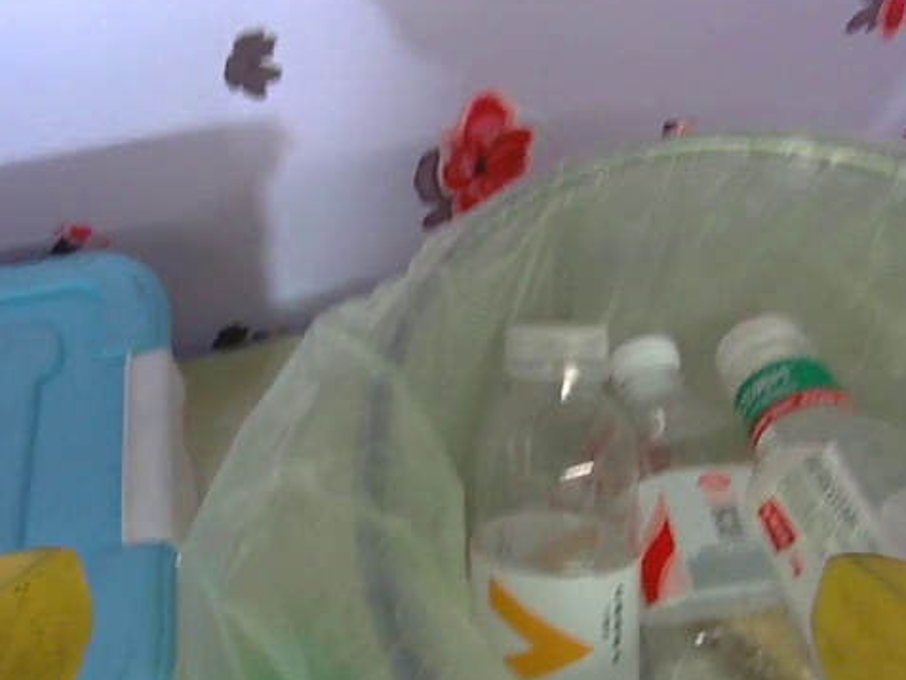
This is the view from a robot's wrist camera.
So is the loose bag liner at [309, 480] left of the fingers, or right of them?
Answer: left
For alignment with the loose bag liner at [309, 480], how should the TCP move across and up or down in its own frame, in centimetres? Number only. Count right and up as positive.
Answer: [-3.6, -5.9]
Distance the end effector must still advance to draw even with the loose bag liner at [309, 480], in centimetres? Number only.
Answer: 7.5
